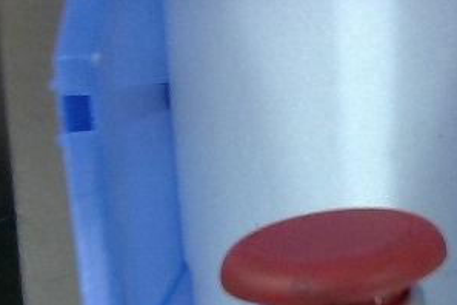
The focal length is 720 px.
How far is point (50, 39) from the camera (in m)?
0.33
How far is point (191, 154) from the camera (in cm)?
32.7
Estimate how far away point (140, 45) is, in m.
0.28
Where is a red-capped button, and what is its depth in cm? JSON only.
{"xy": [340, 267], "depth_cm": 12.8}
